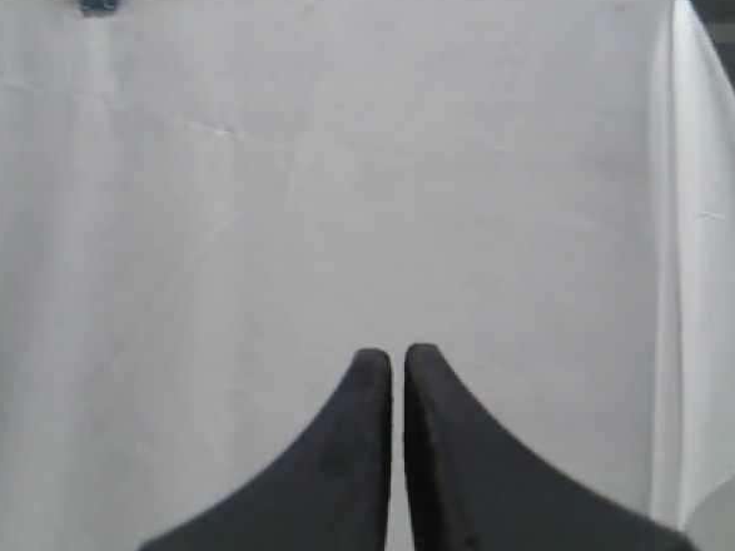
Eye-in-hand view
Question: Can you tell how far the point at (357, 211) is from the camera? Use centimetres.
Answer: around 78.5cm

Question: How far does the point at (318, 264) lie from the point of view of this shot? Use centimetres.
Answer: around 77.5cm

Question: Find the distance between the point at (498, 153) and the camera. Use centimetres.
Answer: around 78.6cm

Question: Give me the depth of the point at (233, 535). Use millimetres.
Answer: around 58mm

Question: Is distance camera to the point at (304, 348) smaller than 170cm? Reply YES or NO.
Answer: YES

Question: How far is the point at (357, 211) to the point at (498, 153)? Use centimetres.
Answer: around 19.6cm

